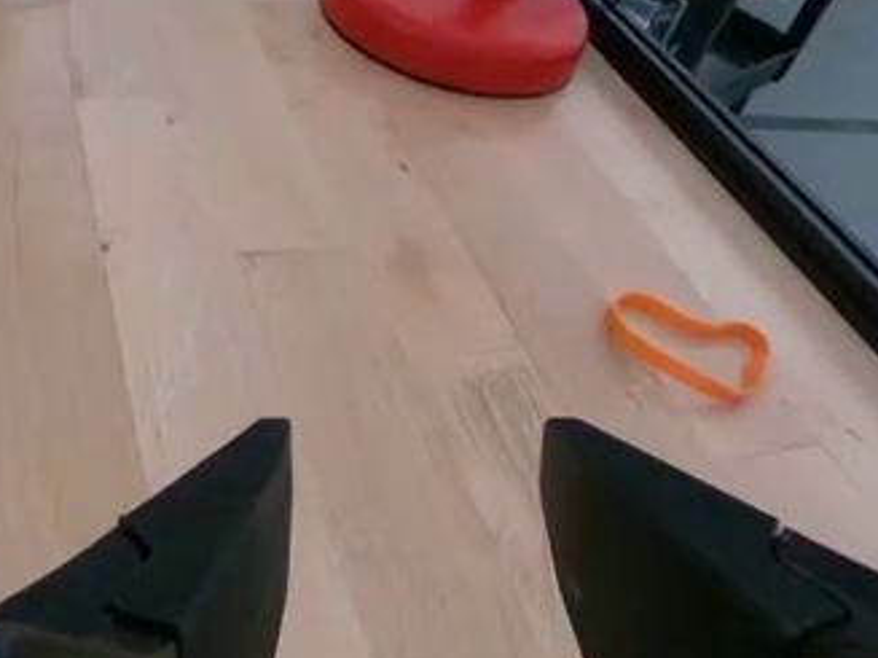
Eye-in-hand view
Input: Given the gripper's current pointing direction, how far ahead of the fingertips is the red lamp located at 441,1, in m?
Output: ~0.372 m.
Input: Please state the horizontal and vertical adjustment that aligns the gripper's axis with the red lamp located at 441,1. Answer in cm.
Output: Right 4.5 cm / up 4.4 cm.
